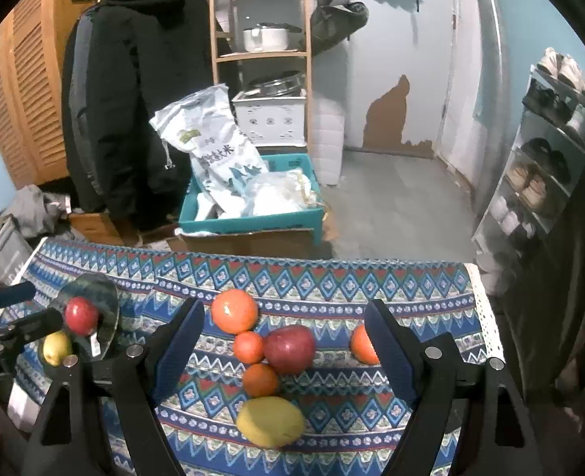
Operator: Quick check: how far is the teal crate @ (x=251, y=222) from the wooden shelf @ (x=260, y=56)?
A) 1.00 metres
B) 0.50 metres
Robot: B) 0.50 metres
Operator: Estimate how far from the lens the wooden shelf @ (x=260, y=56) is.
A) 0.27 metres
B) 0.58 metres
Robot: B) 0.58 metres
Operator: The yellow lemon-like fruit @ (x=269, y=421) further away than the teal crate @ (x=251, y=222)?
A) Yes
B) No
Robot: B) No
